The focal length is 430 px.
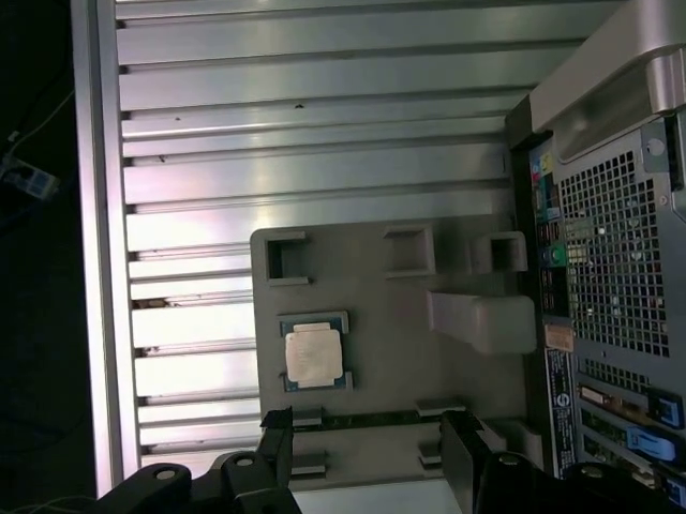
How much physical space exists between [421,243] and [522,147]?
0.113 m

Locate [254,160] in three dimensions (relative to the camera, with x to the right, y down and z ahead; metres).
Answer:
(-0.074, -0.085, 0.354)

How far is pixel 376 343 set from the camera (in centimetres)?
34.5

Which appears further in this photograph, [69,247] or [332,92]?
[69,247]

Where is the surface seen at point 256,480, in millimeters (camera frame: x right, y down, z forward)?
(-20, 50, 96)

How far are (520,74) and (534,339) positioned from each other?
0.845ft

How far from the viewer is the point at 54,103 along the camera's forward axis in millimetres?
1163

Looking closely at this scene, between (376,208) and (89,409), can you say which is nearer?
(376,208)

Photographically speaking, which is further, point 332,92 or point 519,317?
point 332,92

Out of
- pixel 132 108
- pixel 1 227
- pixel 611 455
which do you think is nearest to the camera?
pixel 611 455

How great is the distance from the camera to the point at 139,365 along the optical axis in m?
0.345

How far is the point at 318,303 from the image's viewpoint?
344 mm

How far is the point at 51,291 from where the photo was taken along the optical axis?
112.6 cm

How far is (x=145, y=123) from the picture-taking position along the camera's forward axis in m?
0.352

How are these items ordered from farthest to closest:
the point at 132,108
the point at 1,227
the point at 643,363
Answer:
the point at 1,227, the point at 132,108, the point at 643,363

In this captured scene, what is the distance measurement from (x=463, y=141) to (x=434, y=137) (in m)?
0.025

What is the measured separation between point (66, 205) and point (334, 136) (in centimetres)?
107.7

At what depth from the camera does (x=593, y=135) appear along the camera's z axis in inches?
10.33

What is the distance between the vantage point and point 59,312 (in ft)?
3.693

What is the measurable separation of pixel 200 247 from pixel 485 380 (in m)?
0.258

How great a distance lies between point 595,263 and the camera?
267 mm

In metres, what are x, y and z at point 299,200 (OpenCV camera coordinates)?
(-0.036, -0.051, 0.354)

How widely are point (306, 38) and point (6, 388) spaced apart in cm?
126.2
